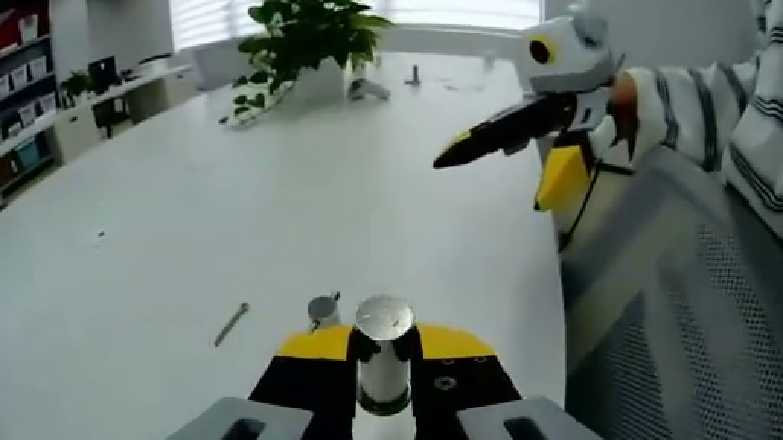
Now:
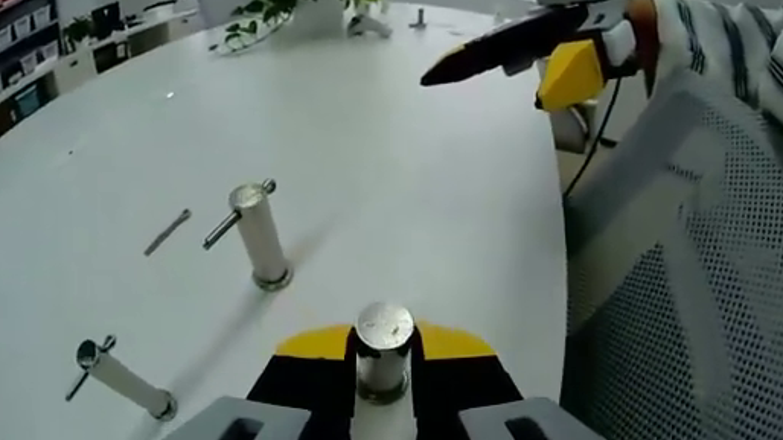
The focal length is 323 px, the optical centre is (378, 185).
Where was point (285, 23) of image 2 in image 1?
[289, 92]
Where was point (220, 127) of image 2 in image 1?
[251, 213]
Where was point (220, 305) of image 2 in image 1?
hidden
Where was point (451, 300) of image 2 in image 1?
hidden
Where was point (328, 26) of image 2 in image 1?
[329, 91]
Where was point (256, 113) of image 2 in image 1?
[282, 198]
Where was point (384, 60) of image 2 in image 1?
[386, 125]
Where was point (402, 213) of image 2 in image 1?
[430, 292]
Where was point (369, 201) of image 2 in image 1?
[401, 283]
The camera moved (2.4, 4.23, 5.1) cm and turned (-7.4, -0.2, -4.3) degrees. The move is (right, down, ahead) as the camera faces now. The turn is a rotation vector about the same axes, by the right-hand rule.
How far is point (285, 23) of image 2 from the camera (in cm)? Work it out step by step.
Same point in image 1: (289, 92)
Lens distortion: too large to triangulate
Depth by eye ≈ 74.2 cm
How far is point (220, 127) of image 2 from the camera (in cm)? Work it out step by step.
Same point in image 1: (251, 213)
Lens distortion: too large to triangulate
Depth by eye ≈ 34.5 cm
